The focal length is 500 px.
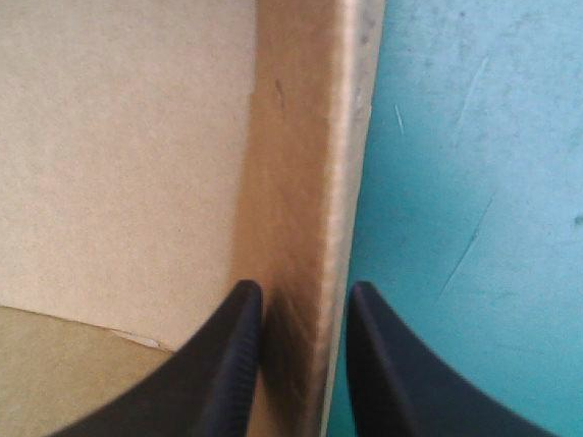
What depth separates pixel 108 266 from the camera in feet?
0.698

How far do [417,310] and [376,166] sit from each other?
0.200 feet

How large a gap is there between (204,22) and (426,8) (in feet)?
0.276

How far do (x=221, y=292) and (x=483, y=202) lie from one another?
11.0cm

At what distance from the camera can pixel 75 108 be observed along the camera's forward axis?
0.201m

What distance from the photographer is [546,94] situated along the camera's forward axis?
0.182 meters

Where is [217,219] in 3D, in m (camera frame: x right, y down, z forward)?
(-0.030, 0.000, 0.202)

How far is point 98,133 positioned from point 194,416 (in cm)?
15.9

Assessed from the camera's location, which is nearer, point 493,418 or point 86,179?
point 493,418

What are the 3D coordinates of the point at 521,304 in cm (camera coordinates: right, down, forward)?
(8.9, 3.3, 19.9)

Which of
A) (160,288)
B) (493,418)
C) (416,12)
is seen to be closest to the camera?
(493,418)

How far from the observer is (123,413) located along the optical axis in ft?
0.229

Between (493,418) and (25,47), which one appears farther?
(25,47)

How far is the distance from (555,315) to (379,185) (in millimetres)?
83

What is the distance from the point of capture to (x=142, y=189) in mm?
204

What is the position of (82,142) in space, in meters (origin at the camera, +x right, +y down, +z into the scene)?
(-0.084, -0.031, 0.203)

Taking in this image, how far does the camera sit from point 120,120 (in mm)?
199

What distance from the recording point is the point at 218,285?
209 mm

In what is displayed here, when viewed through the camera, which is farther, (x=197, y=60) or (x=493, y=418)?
(x=197, y=60)

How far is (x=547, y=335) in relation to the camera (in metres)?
0.199

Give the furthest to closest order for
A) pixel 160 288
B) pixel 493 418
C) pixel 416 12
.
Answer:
1. pixel 160 288
2. pixel 416 12
3. pixel 493 418

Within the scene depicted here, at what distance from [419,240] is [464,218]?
0.063ft

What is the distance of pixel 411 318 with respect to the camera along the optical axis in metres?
0.209
